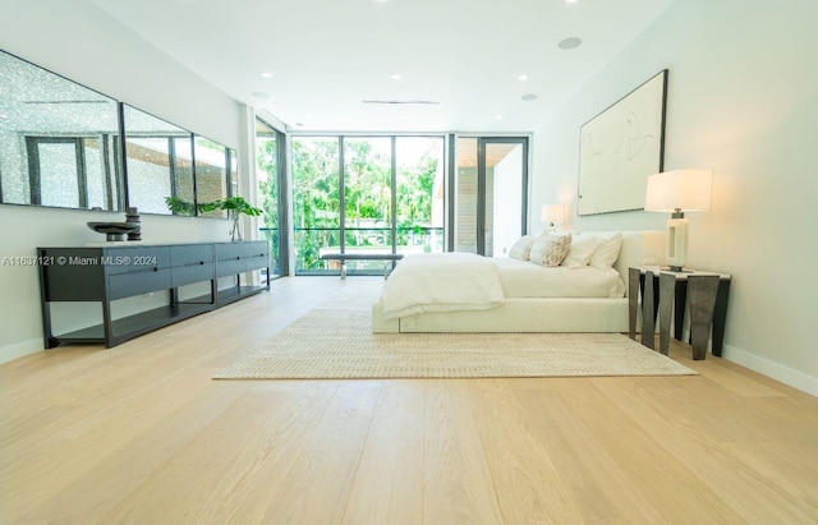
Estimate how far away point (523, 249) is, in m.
4.078
